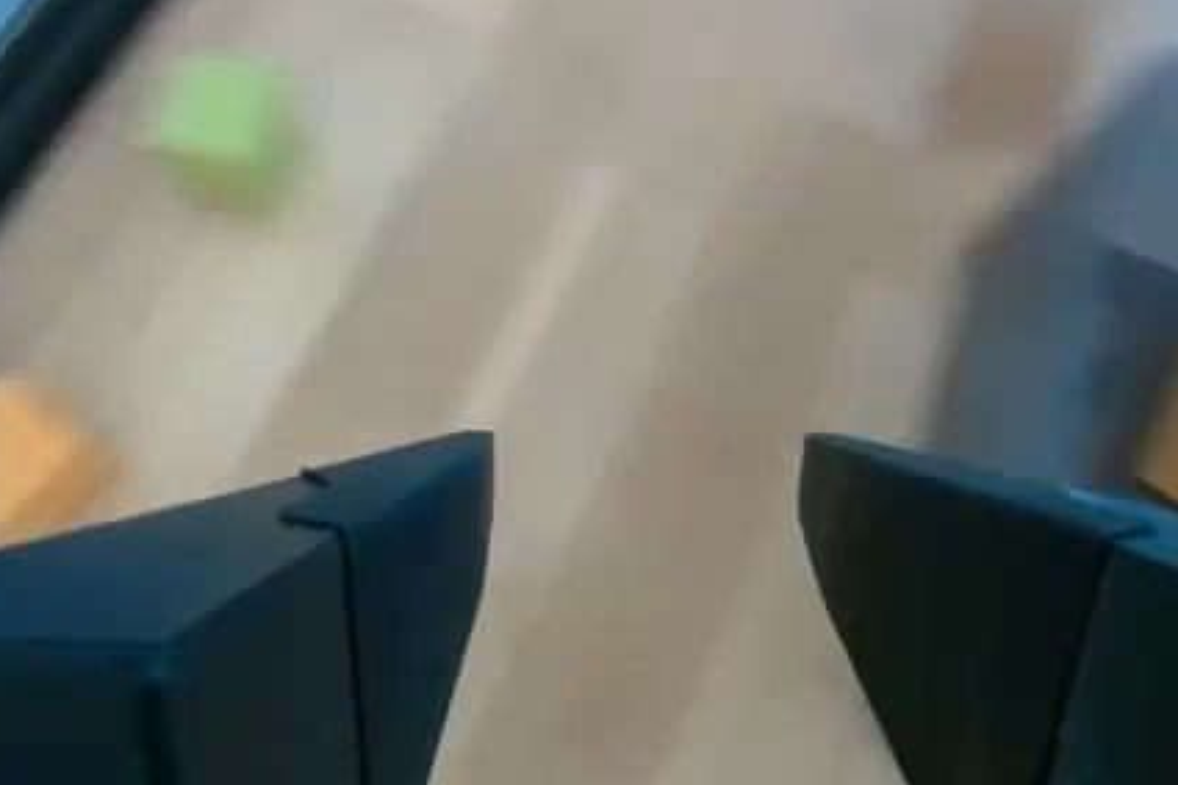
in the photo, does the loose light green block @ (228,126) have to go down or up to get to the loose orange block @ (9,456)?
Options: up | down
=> down
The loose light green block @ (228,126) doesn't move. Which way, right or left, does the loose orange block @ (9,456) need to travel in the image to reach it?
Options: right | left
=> right
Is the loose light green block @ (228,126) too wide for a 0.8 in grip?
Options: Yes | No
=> Yes
